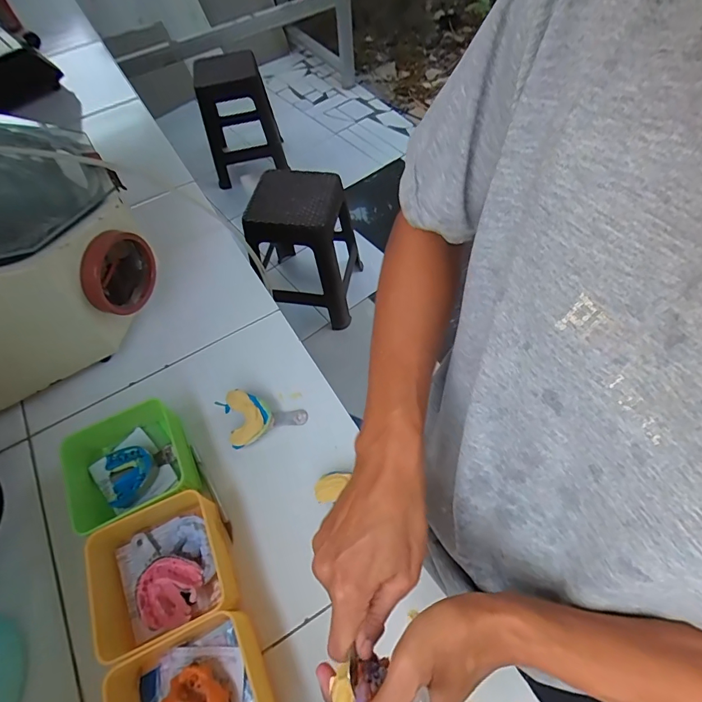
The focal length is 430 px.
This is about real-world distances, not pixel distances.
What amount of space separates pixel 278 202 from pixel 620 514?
129.6 cm

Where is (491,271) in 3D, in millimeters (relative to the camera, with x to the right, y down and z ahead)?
(98, -55, 299)

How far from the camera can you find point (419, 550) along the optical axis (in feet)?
0.950

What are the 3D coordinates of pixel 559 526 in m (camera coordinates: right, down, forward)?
(0.140, 0.118, 0.288)

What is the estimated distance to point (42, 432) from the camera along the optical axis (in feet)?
2.010

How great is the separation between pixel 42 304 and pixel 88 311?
0.185 feet

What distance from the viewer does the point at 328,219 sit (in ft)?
4.342

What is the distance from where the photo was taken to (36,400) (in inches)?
24.68

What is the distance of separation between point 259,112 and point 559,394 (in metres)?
2.165

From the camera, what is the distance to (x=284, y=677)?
1.464ft

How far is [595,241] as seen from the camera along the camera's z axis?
0.187 meters

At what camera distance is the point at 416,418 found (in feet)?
1.044

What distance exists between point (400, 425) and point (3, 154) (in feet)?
2.143

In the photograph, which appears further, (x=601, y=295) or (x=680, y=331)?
(x=601, y=295)

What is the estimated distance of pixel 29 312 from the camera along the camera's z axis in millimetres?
541

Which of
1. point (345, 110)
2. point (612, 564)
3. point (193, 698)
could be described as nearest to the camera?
point (612, 564)

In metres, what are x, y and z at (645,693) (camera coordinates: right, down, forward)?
(0.169, 0.197, 0.245)

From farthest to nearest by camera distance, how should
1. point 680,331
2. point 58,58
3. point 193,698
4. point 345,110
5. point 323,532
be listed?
point 345,110 → point 58,58 → point 193,698 → point 323,532 → point 680,331

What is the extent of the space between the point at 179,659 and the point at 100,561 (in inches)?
5.22

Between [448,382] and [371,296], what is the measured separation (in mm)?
1339

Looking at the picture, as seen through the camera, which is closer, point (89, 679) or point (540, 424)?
point (540, 424)

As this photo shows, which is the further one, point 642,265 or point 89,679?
point 89,679

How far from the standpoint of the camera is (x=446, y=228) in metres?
0.343
